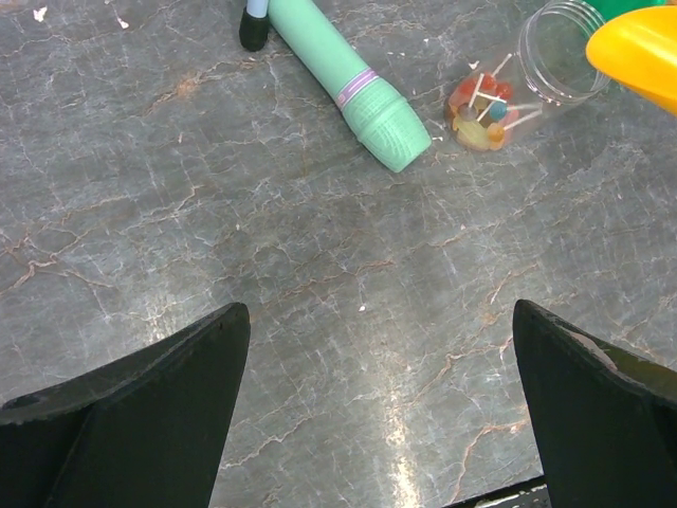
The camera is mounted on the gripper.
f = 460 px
With the point at <22, 60> as zero, what's the depth of the point at <600, 159>? Roughly is fine. Write numbers in words.

Nine centimetres

How much more remote from the camera is the point at <498, 111> than the point at <65, 442>? Roughly is fine. Write numbers in words.

Twenty-five centimetres

From this vantage point, how far off is the point at <185, 211>? Roughly is fine. Write numbers in words.

Thirty-two centimetres

Estimate the distance from the camera to the point at <366, 214>. Roughly is fine. Write numbers in words.

Thirty-five centimetres

Compute the depth of the point at <270, 327> in camera coordinates. Roughly is fine. Write numbers in words.

Thirty-three centimetres

